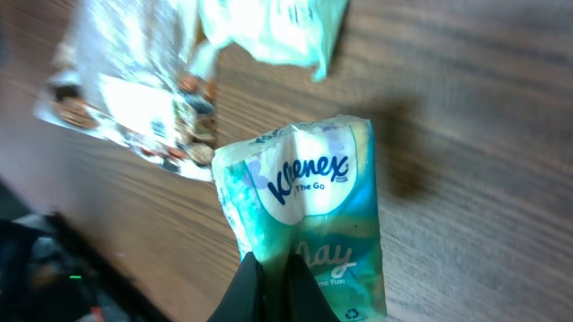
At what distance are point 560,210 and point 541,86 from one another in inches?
1.82

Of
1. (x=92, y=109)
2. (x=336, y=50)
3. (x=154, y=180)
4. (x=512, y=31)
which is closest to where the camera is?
(x=512, y=31)

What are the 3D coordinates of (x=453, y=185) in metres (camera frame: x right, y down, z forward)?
(0.072, 0.011, 0.126)

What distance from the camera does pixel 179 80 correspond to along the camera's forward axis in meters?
0.175

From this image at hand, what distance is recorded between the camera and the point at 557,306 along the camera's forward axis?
0.388ft

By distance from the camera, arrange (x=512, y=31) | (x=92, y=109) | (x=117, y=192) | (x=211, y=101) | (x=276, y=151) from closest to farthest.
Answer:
(x=276, y=151), (x=512, y=31), (x=211, y=101), (x=92, y=109), (x=117, y=192)

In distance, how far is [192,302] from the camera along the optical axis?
0.961ft

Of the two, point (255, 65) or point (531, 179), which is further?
point (255, 65)

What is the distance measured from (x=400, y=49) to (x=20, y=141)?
0.582 meters

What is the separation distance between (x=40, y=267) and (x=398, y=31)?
1.558 feet

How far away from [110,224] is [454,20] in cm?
39.0

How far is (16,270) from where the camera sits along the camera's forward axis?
0.356m

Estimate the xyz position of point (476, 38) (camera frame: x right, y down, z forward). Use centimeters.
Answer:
(6.9, -4.5, 10.8)

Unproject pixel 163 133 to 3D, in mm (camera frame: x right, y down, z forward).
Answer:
(-81, -18, 195)

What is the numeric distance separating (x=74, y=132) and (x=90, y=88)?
0.175 meters

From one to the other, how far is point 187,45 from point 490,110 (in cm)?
15.3

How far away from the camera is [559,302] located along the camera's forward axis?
4.63 inches

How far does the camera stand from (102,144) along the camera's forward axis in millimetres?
302

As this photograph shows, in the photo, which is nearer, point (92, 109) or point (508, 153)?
point (508, 153)

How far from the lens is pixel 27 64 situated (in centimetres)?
35.2

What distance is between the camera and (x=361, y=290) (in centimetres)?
10.1

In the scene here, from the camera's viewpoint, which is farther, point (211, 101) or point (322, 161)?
point (211, 101)

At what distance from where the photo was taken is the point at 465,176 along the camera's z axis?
0.403 ft
